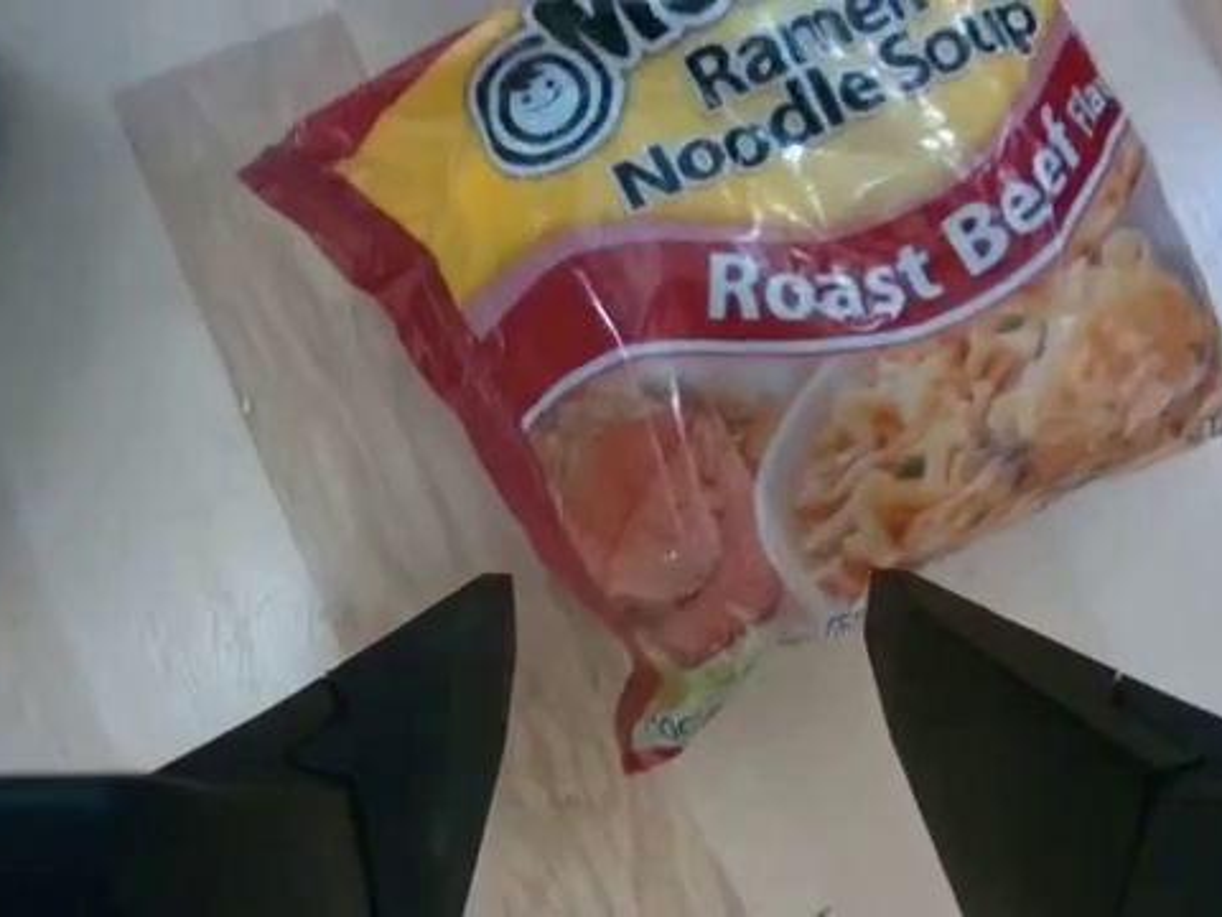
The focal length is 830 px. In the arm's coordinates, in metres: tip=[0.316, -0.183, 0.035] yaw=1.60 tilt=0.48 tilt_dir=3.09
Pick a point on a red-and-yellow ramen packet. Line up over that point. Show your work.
Red-and-yellow ramen packet: pixel (828, 332)
Where the gripper would land: (705, 610)
Offset right in the image: about 0.015 m
Offset up in the image: about 0.036 m
Image right, in the arm's axes = (cos(yaw), sin(yaw)) = (cos(1.60), sin(1.60)) = (-0.029, 1.000)
Image up, in the arm's axes = (-sin(yaw), cos(yaw)) = (-1.000, -0.029)
Move = offset right * image right + offset up * image up = 0.015 * (-0.029, 1.000) + 0.036 * (-1.000, -0.029) = (-0.036, 0.014) m
New position = tip + move = (0.316, -0.183) + (-0.036, 0.014) = (0.280, -0.169) m
Length of the move = sqrt((-0.036)^2 + 0.014^2) = 0.039 m
Lined up to begin with (within 0.02 m)? 0.039 >= 0.02, so no
